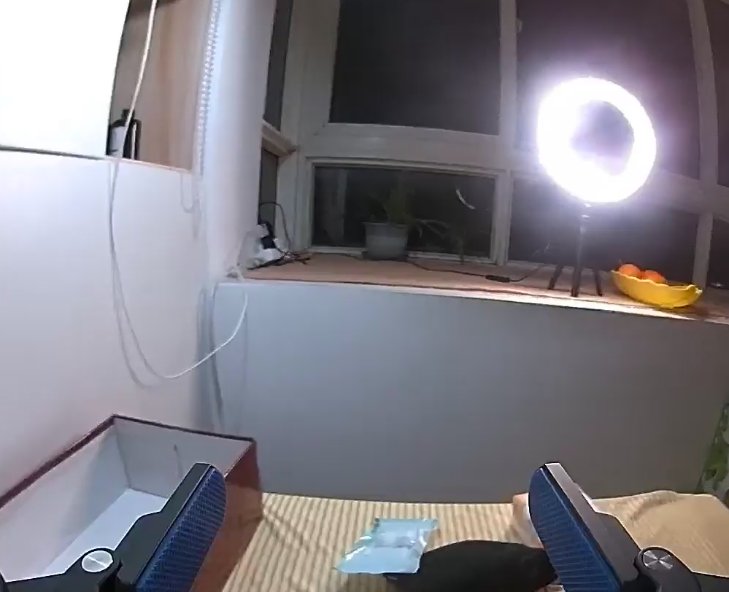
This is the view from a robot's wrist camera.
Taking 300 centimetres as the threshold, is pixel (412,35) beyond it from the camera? no
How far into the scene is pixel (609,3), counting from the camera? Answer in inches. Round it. 50 inches
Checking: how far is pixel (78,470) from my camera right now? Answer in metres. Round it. 0.37 metres
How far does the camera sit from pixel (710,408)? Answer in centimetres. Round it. 76 centimetres
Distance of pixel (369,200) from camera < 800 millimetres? no
